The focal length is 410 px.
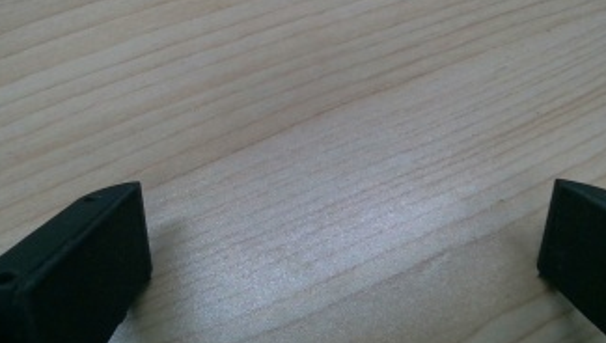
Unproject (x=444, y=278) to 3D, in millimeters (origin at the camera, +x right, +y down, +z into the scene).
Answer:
(42, 32, 121)

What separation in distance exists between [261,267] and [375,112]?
0.224ft

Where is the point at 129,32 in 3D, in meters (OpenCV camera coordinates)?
(-0.071, -0.057, 0.165)

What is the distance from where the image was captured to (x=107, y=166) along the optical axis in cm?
13.7

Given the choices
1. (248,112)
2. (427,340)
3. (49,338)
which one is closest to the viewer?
(49,338)

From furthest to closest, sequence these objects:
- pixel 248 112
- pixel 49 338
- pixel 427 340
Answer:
pixel 248 112
pixel 427 340
pixel 49 338

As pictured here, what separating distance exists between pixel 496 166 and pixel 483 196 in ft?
0.042

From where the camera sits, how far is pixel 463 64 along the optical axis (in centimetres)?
15.8

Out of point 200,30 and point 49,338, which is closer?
point 49,338

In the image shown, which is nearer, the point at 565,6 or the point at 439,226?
the point at 439,226

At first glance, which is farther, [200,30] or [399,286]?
[200,30]

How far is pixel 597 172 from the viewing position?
0.138m

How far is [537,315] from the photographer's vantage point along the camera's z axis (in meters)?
0.117

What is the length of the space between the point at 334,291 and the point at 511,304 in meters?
0.052

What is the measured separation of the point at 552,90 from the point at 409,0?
68mm

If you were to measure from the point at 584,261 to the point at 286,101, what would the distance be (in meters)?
0.102

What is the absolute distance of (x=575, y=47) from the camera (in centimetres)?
16.2

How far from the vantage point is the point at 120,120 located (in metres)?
0.146

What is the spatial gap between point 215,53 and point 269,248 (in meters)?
0.082

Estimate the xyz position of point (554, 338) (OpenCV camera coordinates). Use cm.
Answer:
(7.1, 4.7, 11.4)

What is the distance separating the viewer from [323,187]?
134 mm

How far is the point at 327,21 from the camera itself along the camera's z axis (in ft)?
0.549

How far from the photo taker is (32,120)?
0.146m
